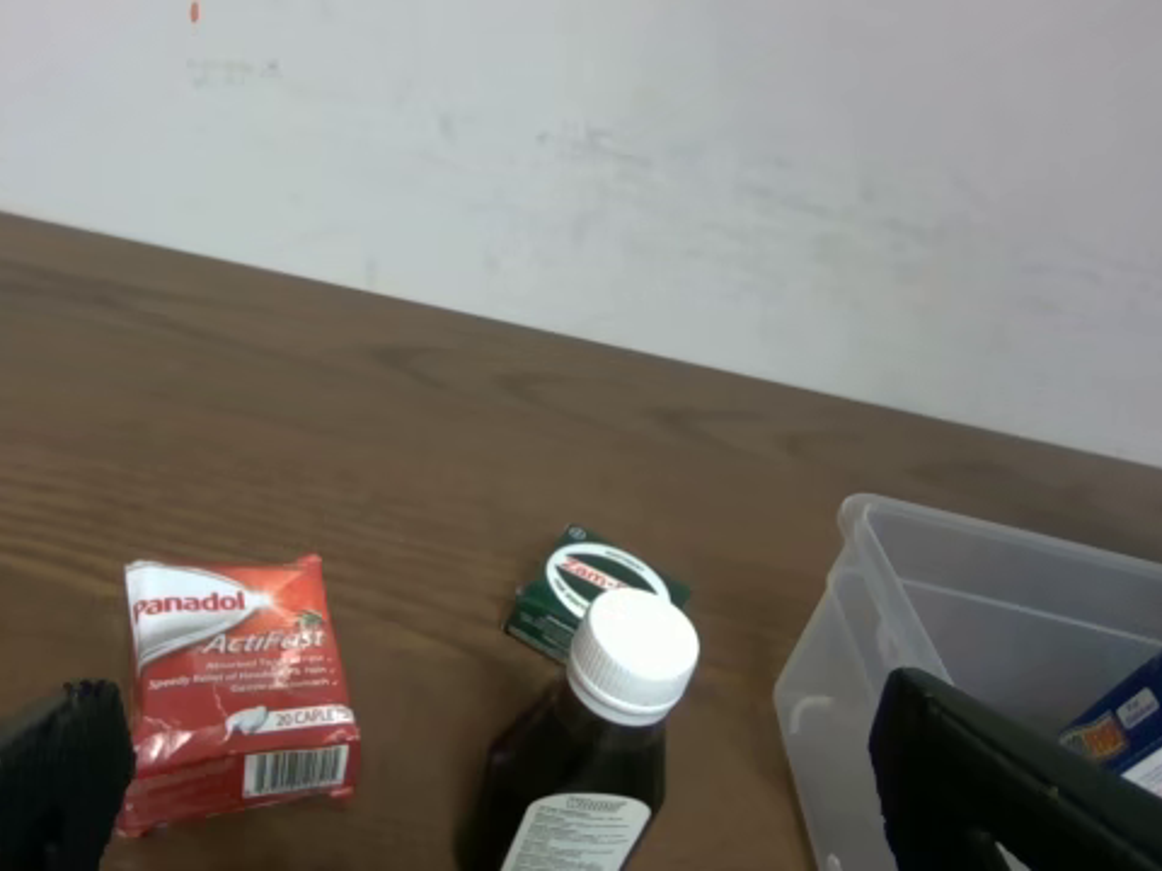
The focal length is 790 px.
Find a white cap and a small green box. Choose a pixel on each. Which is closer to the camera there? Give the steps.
White cap: pixel (635, 639), depth ≈ 19.5 cm
Small green box: pixel (587, 567), depth ≈ 34.8 cm
Compare the depths: 19.5 < 34.8
Closer: white cap
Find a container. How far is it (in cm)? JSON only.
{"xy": [1027, 615], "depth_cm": 31.4}
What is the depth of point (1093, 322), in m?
0.607
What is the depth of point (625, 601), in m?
0.204
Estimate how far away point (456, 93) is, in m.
0.530
